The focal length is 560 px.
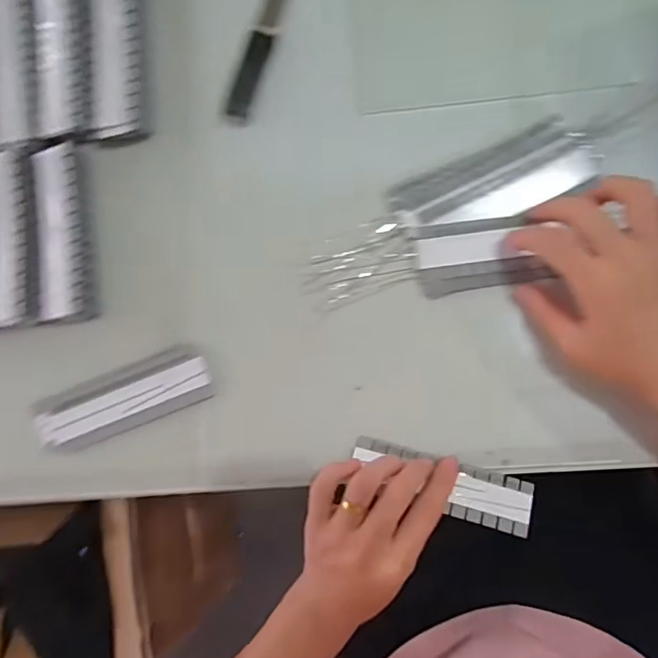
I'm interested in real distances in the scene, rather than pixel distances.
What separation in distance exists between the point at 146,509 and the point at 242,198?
559mm

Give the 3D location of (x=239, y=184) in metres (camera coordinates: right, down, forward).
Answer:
(-0.064, -0.106, 0.439)

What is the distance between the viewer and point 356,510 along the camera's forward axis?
33.8 cm

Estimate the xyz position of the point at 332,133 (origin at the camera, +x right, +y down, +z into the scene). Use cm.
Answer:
(0.5, -14.4, 43.6)

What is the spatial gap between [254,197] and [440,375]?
0.192m

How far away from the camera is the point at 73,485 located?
442 mm

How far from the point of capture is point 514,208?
37.7 cm

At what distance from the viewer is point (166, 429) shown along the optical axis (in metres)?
0.427

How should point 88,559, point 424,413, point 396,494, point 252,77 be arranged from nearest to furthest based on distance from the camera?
point 396,494 < point 424,413 < point 252,77 < point 88,559

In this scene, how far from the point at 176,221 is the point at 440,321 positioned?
0.686 ft

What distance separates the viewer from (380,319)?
40.6cm

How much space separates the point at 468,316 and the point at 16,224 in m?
0.343

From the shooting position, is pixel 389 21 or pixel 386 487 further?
pixel 389 21

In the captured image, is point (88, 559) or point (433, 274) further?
point (88, 559)

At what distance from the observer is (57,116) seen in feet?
1.502

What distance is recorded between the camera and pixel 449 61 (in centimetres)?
42.2

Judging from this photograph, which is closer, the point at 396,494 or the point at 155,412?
the point at 396,494

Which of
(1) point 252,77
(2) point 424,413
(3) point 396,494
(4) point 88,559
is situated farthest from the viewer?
(4) point 88,559

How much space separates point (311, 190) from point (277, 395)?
154 millimetres

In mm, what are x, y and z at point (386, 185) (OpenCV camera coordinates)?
(45, -103, 420)

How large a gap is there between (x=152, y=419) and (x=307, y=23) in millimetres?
320

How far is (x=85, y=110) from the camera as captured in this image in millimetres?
452

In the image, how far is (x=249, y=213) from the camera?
1.422ft
